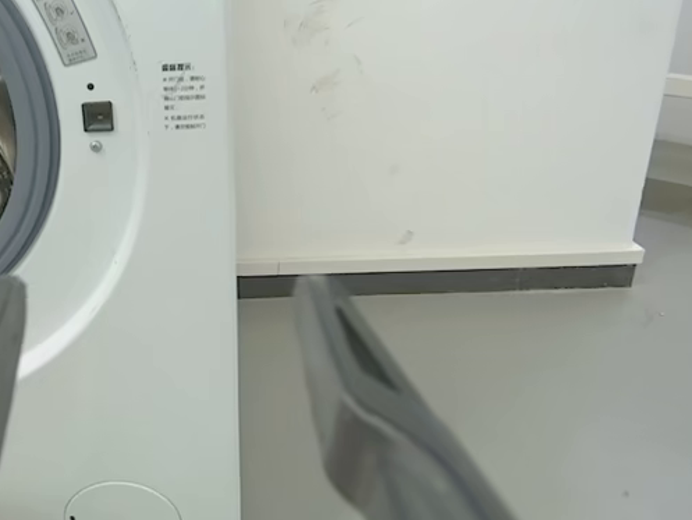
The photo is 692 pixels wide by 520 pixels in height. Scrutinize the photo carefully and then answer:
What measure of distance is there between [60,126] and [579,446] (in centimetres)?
73.4

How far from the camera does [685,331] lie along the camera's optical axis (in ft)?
3.90

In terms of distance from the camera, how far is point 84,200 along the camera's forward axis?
497mm

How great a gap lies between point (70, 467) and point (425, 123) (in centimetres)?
75.7

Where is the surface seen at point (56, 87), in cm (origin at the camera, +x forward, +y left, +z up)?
(45.9, 20.3, 12.6)

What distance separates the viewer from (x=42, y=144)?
0.47 m

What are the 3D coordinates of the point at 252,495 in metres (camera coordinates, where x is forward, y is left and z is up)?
(0.801, 0.107, -0.271)

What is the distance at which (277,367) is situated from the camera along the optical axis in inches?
40.69

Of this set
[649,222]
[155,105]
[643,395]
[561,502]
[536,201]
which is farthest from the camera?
[649,222]

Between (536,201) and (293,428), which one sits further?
(536,201)

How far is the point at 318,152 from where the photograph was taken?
111.8cm

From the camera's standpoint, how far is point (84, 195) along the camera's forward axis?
496 mm

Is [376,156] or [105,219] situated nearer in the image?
[105,219]

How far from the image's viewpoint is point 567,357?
3.643 ft

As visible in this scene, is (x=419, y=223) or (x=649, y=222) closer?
(x=419, y=223)

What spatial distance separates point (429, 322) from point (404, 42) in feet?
1.42

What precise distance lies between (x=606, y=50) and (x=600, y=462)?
582 mm

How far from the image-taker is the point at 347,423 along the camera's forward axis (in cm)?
8.7

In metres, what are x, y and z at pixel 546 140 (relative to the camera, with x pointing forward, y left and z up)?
(1.168, -0.291, 0.185)

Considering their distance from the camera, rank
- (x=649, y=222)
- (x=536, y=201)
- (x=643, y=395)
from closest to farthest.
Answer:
1. (x=643, y=395)
2. (x=536, y=201)
3. (x=649, y=222)

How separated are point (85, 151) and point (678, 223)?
4.413 ft

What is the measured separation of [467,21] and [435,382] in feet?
1.69

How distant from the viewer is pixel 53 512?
60.9 cm
